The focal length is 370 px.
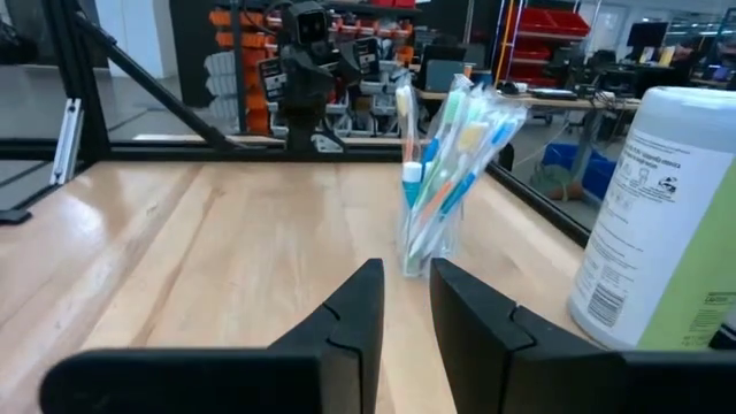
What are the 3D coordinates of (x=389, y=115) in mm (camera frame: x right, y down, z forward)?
(124, -594, 2354)

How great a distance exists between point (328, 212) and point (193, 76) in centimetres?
427.0

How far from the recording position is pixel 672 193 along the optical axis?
0.845 feet

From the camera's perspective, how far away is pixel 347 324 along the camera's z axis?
66 millimetres

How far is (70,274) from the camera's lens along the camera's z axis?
366mm

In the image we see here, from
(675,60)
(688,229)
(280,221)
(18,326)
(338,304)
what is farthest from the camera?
(675,60)

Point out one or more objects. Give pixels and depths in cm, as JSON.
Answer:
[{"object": "taller white cylindrical container", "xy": [661, 230], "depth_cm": 26.8}]

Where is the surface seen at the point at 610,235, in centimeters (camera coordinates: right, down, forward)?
(20.0, 2.1, 30.6)

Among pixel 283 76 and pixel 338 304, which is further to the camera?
pixel 283 76

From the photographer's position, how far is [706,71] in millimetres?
3949

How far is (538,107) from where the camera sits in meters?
2.341

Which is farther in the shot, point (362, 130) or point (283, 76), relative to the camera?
point (362, 130)

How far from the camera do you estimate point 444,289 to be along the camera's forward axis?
8.9cm

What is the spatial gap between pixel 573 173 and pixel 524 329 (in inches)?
127.03

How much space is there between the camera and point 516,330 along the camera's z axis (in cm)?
6.4

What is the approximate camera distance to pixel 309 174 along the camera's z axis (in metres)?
0.671

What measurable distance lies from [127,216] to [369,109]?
1.999m

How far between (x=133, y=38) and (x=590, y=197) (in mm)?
5145
